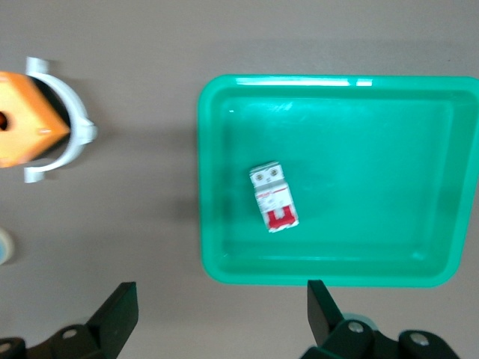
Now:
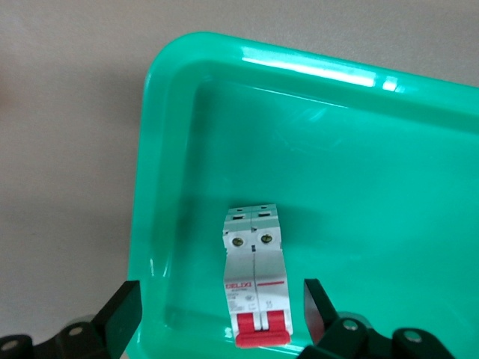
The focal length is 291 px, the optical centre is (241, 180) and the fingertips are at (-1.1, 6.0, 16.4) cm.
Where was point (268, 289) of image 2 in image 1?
[279, 193]
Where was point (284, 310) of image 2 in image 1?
[290, 204]
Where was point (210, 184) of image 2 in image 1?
[238, 156]
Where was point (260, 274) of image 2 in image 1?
[273, 187]
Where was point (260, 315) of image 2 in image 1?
[278, 210]
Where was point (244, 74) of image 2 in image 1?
[245, 91]
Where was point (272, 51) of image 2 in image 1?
[257, 77]
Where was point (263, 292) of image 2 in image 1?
[277, 196]
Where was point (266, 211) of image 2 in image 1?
[272, 162]
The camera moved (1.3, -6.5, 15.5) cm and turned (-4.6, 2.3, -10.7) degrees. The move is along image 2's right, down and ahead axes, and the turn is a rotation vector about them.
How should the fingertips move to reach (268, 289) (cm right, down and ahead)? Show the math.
In image 1: (279, 193)
Lens distortion: small
Without the rotation = (279, 193) rotated by (4.6, -2.3, 10.7) degrees = (266, 175)
Disparity in y = 175 - 289 = -114 px
Pixels from centre = 175 - 180 = -5 px
Depth = (focal length × move down - pixels from centre × move ahead) / disparity = (291 × (-6.5) - (-5) × 15.5) / (-114) = (-1891.5 - (-77.5)) / (-114) = -1814 / (-114) = 15.9 cm
Right of the camera = (x - centre x) × depth / focal length = (268 - 241) × 15.9 / 291 = 1.5 cm
Down from the camera = (y - centre y) × depth / focal length = (289 - 180) × 15.9 / 291 = 6.0 cm
Offset = (right, down, depth) - fingertips = (1.5, 6.0, 15.9) - (-1.1, 6.0, 16.4) = (2.6, 0.0, -0.5) cm
Would closing now pinch that exact spot? maybe
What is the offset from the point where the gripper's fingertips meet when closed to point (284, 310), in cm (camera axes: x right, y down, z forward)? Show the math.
In image 1: (290, 204)
Lens distortion: small
Without the rotation = (290, 204) rotated by (4.6, -2.3, 10.7) degrees = (275, 188)
Disparity in y = 188 - 310 = -122 px
Pixels from centre = 188 - 180 = 8 px
Depth = (focal length × move down - pixels from centre × move ahead) / disparity = (291 × (-6.5) - 8 × 15.5) / (-122) = (-1891.5 - 124) / (-122) = -2015.5 / (-122) = 16.5 cm
Right of the camera = (x - centre x) × depth / focal length = (284 - 241) × 16.5 / 291 = 2.4 cm
Down from the camera = (y - centre y) × depth / focal length = (310 - 180) × 16.5 / 291 = 7.4 cm
Offset = (right, down, depth) - fingertips = (2.4, 7.4, 16.5) - (-1.1, 6.0, 16.4) = (3.5, 1.4, 0.1) cm
Would closing now pinch that exact spot? maybe
